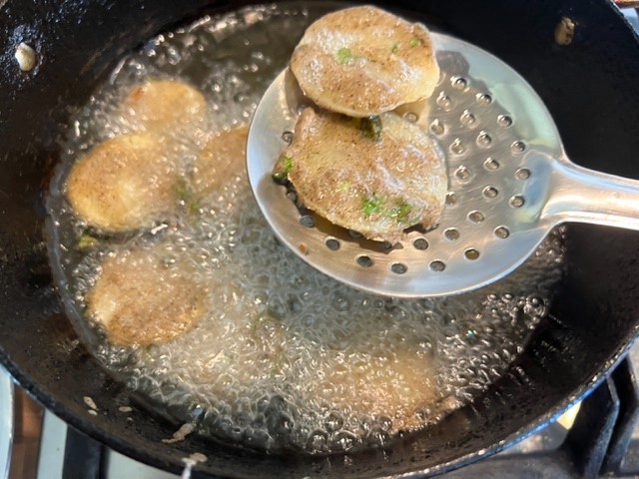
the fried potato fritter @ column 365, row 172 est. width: 5.8 cm
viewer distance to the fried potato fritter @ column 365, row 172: 32.9 cm
